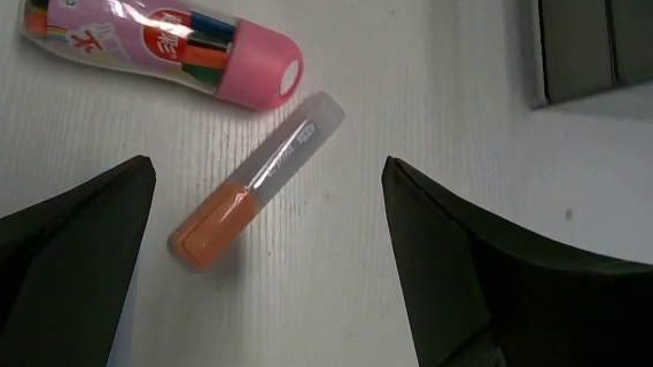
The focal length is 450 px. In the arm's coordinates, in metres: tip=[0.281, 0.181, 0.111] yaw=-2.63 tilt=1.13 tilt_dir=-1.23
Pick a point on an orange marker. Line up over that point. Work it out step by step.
Orange marker: pixel (228, 210)
Going straight down, the gripper lands at: (214, 185)
Offset right in the picture: about 0.006 m
Offset up in the picture: about -0.012 m
Picture right, in the arm's axes = (cos(yaw), sin(yaw)) = (cos(-2.63), sin(-2.63)) = (-0.872, -0.490)
Picture up, in the arm's axes = (-sin(yaw), cos(yaw)) = (0.490, -0.872)
Move = offset right * picture right + offset up * picture up = 0.006 * (-0.872, -0.490) + (-0.012) * (0.490, -0.872) = (-0.011, 0.008) m
New position = tip + move = (0.281, 0.181) + (-0.011, 0.008) = (0.270, 0.189) m
Length of the move = sqrt((-0.011)^2 + 0.008^2) = 0.014 m
Lined up before the move (within 0.02 m)? 0.014 < 0.02, so yes
